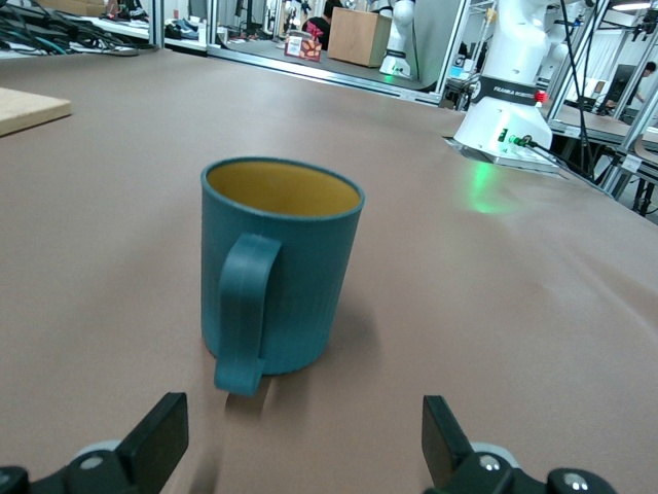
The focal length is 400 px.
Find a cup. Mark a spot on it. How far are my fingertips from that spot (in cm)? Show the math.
Where the fingertips would meet: pixel (307, 402), depth ~ 16.4 cm
Cup: pixel (280, 218), depth ~ 16.6 cm
Forward = object depth - fingertip depth = 16.6 - 16.4 = 0.2 cm
Right of the fingertips ~ -1.1 cm
Down from the fingertips ~ -7.6 cm
Total distance = sqrt(forward**2 + right**2 + down**2) = sqrt(0.2**2 + (-1.1)**2 + (-7.6)**2) = 7.7 cm
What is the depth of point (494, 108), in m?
0.80
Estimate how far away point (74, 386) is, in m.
0.18
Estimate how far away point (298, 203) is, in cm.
23.6
